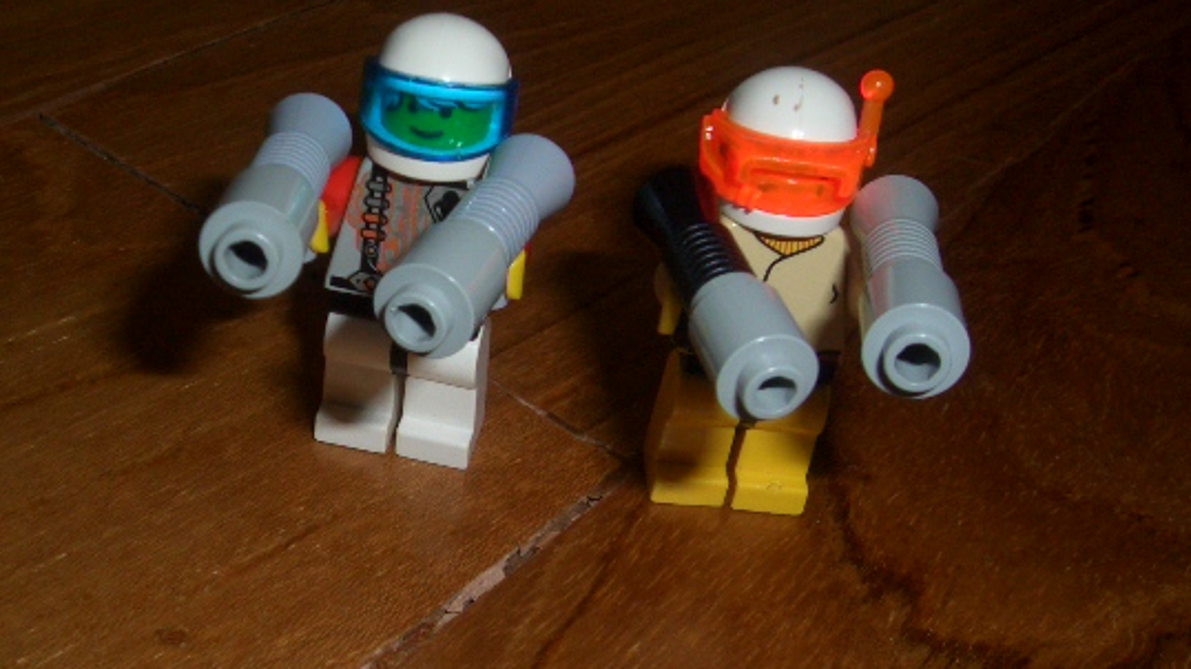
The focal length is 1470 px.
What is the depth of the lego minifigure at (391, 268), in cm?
13.0
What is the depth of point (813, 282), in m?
0.114
